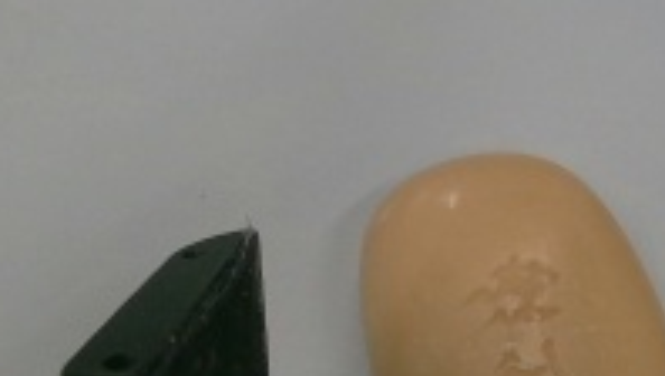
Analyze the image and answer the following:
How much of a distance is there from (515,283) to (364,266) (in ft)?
0.105

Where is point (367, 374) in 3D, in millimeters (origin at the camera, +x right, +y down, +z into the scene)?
(8, 39, 152)

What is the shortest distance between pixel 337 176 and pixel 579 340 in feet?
0.243

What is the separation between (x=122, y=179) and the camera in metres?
0.185

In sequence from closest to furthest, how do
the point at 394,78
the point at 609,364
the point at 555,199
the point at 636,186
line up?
the point at 609,364, the point at 555,199, the point at 636,186, the point at 394,78

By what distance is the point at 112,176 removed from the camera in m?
0.186

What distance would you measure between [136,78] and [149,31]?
0.016 metres

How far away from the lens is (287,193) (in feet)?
0.583

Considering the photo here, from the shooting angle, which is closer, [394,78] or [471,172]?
[471,172]

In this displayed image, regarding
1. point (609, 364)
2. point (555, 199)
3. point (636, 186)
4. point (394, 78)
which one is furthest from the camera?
point (394, 78)

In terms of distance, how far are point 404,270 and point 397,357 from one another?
0.017 meters

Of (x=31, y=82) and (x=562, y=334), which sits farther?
(x=31, y=82)

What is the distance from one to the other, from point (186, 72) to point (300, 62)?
30 mm

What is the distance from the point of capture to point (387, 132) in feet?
0.602

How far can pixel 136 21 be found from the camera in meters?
0.212

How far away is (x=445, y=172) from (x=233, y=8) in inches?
3.55

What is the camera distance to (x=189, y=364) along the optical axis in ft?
0.249

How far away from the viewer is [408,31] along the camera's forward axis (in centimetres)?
20.0

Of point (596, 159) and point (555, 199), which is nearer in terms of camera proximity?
point (555, 199)

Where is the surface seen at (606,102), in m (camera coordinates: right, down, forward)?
(0.070, -0.022, 0.181)

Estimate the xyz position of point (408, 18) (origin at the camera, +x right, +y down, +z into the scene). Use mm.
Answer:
(21, -46, 203)

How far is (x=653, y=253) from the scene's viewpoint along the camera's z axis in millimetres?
158

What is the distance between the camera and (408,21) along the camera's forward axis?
202mm
